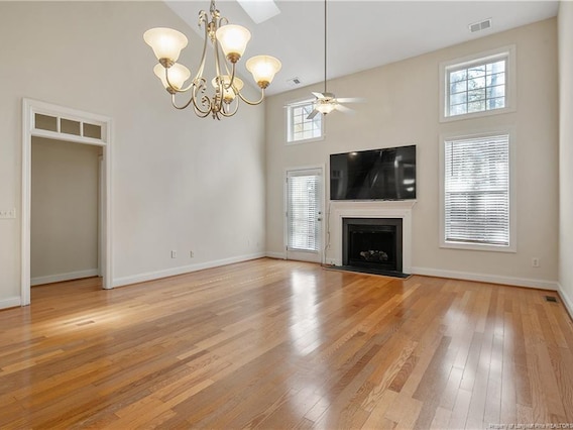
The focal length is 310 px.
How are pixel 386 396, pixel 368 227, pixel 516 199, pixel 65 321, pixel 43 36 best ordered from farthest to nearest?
pixel 368 227 > pixel 516 199 > pixel 43 36 > pixel 65 321 > pixel 386 396

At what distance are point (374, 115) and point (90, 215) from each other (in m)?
5.78

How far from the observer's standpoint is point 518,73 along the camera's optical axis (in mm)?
4887

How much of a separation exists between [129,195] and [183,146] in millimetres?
1415

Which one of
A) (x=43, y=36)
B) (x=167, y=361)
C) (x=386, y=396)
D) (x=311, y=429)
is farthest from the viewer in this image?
(x=43, y=36)

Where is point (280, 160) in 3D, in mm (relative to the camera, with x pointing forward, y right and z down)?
(7547, -148, -1321)

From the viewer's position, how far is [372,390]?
6.75 feet

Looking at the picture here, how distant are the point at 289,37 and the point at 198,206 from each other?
3.66 metres

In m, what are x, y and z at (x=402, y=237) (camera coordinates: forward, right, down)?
(5.90, 2.16, 0.43)

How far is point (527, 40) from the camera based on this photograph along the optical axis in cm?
484

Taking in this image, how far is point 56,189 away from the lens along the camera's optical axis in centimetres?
515

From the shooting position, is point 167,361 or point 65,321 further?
point 65,321

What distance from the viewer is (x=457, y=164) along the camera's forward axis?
538 centimetres

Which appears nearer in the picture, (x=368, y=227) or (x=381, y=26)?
(x=381, y=26)

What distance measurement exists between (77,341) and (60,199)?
3462 mm

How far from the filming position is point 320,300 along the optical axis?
4115 mm

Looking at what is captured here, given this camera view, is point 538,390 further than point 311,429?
Yes

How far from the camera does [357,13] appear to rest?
16.5ft

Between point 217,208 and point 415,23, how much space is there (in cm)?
482

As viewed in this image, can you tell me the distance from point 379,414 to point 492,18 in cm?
567

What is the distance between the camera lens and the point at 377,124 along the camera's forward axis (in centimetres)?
615

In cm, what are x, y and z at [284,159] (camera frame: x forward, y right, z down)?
(748, -5, -133)

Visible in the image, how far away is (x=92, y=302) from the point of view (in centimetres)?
400
